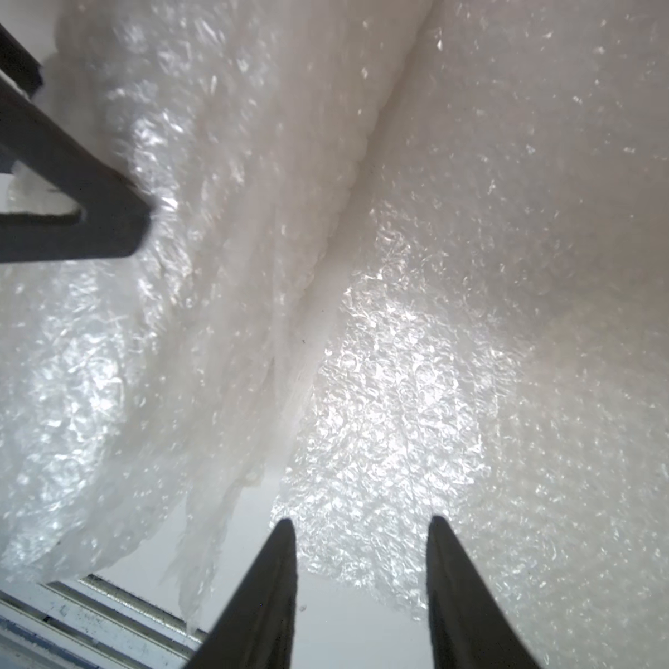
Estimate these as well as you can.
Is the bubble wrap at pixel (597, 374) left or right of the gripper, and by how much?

11.3 centimeters to the right.

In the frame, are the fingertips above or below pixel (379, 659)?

Above.

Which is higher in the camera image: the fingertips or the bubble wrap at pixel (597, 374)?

The bubble wrap at pixel (597, 374).

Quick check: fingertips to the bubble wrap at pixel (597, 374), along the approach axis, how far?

About 8.7 centimeters.

